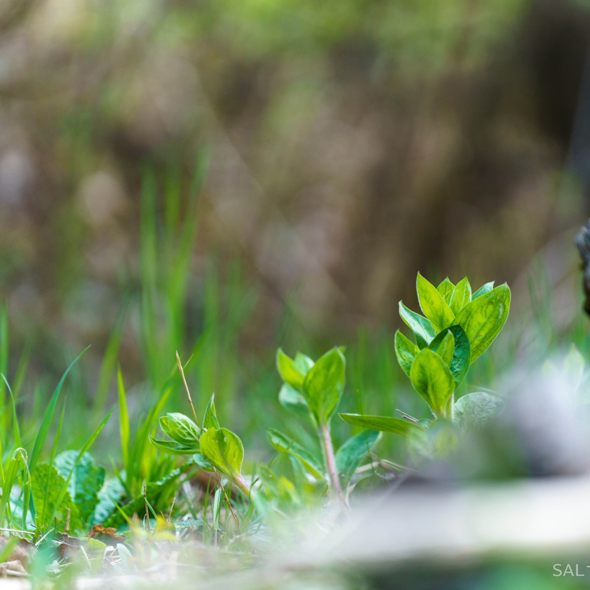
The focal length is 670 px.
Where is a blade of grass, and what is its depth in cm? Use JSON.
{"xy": [49, 416], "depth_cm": 32.6}
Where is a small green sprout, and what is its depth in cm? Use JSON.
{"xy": [445, 351], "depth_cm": 29.5}
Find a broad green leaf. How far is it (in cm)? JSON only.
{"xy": [384, 424], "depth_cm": 29.1}
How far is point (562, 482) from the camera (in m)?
0.212
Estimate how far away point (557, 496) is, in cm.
20.7
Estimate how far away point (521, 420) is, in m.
0.225
